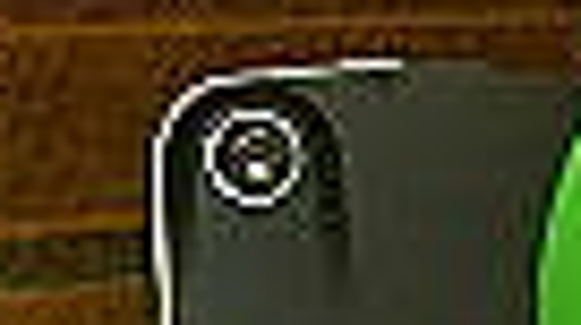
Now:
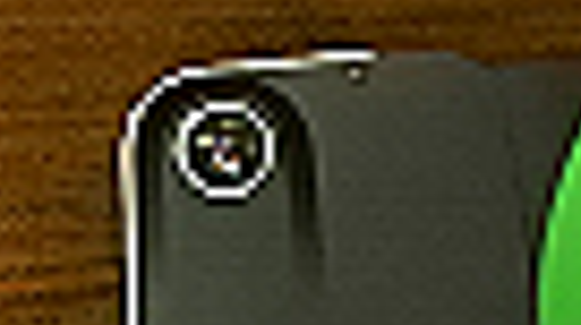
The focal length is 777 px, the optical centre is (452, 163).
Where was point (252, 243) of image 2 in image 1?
[280, 252]
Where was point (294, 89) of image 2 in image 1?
[321, 98]
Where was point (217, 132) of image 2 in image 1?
[248, 141]
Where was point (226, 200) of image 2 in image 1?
[255, 209]
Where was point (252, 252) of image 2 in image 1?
[280, 260]
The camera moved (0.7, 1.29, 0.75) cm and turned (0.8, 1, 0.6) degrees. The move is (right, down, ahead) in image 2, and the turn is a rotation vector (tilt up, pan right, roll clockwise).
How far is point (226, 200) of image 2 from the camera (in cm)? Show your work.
In image 1: (255, 209)
Lens distortion: small
Corrected for the turn = (255, 209) rotated by (-0.8, -1, -0.6) degrees = (241, 222)
Shift in y = 222 − 200 = 22 px
Pixels from centre = 222 − 163 = 59 px
Depth = (focal length × move down − pixels from centre × move ahead) / shift = (777 × 1.29 − 59 × 0.75) / 22 = (1002.33 − 44.25) / 22 = 958.08 / 22 = 43.5 cm
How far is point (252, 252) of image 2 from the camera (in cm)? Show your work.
In image 1: (280, 260)
Lens distortion: small
Corrected for the turn = (280, 260) rotated by (-0.8, -1, -0.6) degrees = (266, 273)
Shift in y = 273 − 252 = 21 px
Pixels from centre = 273 − 163 = 110 px
Depth = (focal length × move down − pixels from centre × move ahead) / shift = (777 × 1.29 − 110 × 0.75) / 21 = (1002.33 − 82.5) / 21 = 919.83 / 21 = 43.8 cm
